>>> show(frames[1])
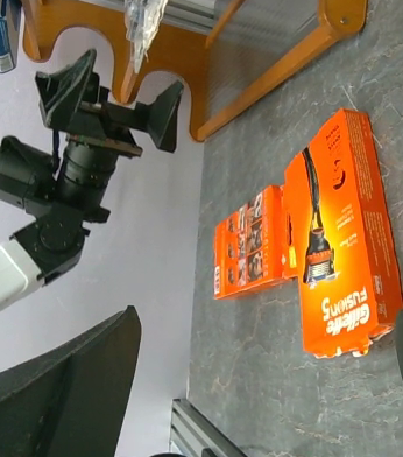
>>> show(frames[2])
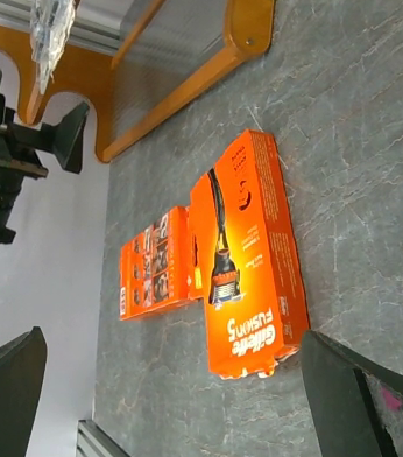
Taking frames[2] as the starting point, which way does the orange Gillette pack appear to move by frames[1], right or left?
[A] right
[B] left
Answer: [A]
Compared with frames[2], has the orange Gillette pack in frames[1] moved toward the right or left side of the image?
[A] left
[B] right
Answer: [B]
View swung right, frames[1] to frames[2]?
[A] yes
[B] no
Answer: [A]
